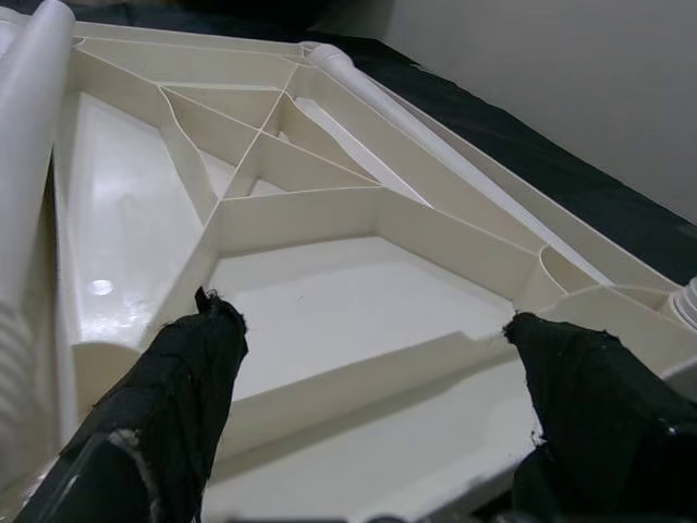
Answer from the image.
Relative to the camera, is the spot at pixel [243, 352] farther off than the spot at pixel [312, 306]? (yes/no)
No
Which is farther out, the spot at pixel [406, 28] or the spot at pixel [488, 166]?
The spot at pixel [406, 28]
What is the depth value of the spot at pixel [383, 187]? A rough figure will do.
0.25 m
